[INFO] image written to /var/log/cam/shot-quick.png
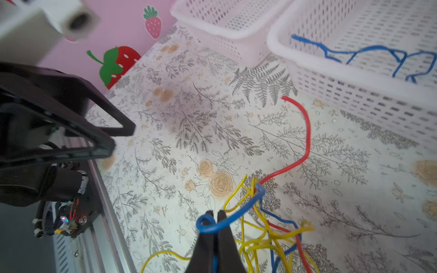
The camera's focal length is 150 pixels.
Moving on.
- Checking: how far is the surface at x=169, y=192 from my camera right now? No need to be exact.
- approximately 27 cm
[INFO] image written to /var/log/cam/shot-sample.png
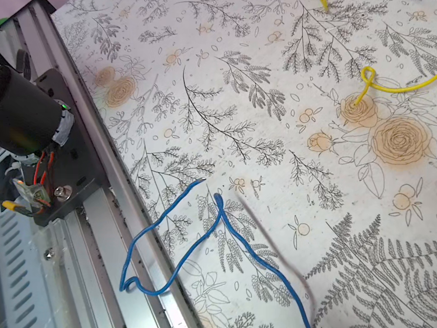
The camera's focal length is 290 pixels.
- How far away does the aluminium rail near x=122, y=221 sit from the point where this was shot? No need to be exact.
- approximately 27 cm
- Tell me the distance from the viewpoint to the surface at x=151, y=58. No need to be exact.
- approximately 36 cm
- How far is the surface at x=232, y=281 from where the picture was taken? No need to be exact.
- approximately 20 cm
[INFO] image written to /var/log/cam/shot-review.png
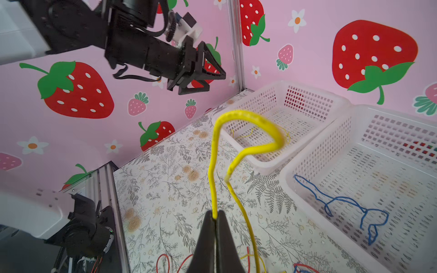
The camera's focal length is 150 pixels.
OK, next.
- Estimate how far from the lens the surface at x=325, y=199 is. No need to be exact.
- approximately 36 cm
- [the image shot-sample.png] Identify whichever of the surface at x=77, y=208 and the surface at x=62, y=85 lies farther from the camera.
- the surface at x=62, y=85
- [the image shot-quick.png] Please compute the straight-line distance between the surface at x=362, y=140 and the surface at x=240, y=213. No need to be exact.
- approximately 23 cm
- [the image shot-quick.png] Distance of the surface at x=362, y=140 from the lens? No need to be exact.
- approximately 21 cm
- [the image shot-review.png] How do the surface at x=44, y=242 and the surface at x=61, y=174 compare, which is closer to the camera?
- the surface at x=44, y=242
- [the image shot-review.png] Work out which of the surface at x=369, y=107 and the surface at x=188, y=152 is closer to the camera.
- the surface at x=369, y=107
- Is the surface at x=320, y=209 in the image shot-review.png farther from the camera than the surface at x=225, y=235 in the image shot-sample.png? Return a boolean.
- true
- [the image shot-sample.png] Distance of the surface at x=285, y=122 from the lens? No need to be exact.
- approximately 24 cm
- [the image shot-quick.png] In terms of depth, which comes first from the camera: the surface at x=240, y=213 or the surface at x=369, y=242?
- the surface at x=240, y=213
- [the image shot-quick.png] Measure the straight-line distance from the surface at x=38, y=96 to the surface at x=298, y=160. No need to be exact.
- approximately 28 cm
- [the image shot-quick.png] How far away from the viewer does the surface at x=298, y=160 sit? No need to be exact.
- approximately 22 cm
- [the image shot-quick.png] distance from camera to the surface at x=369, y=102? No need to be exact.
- approximately 17 cm
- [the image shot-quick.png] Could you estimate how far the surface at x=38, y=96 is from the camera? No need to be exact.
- approximately 11 cm
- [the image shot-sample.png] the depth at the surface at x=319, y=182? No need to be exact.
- approximately 20 cm
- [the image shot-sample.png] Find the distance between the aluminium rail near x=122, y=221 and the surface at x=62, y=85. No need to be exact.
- approximately 20 cm
